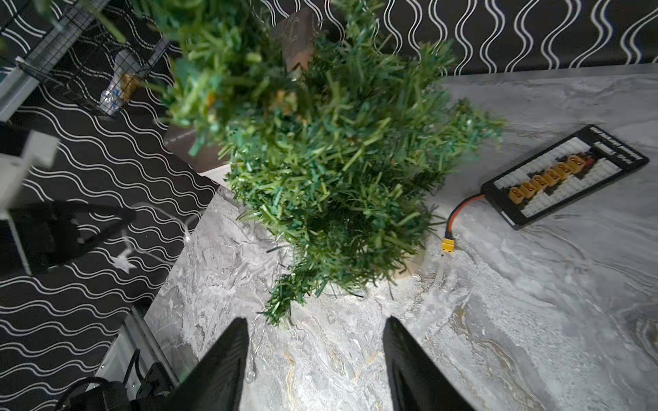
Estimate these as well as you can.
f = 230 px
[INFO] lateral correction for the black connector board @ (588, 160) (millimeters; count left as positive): -327
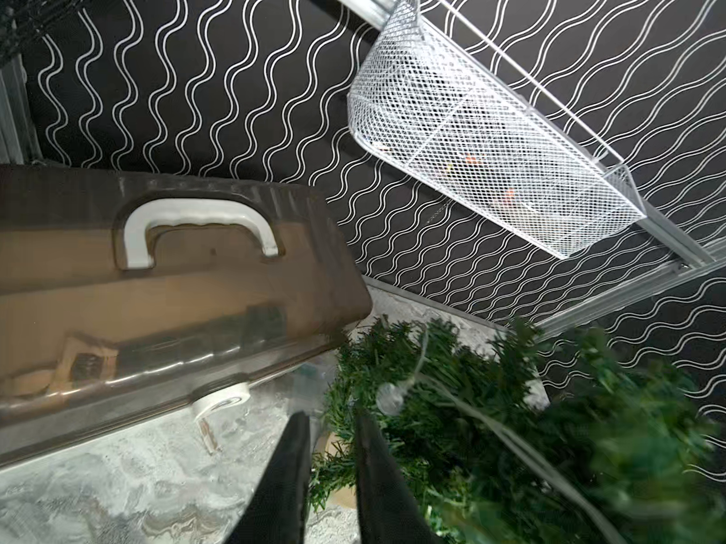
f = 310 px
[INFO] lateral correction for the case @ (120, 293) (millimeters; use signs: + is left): 148
